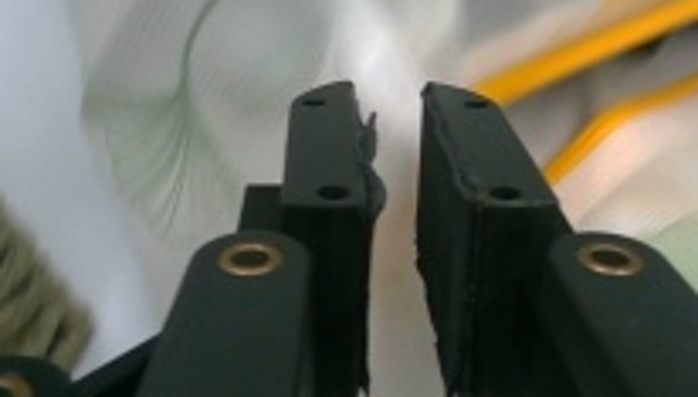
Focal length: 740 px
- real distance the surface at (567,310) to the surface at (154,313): 13.1 cm
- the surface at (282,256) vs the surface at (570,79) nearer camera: The surface at (282,256)
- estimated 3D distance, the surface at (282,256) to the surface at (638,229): 14.3 cm
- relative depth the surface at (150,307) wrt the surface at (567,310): 11.2 cm
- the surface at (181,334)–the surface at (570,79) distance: 17.6 cm
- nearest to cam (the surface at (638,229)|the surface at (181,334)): The surface at (181,334)
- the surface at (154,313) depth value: 17.8 cm
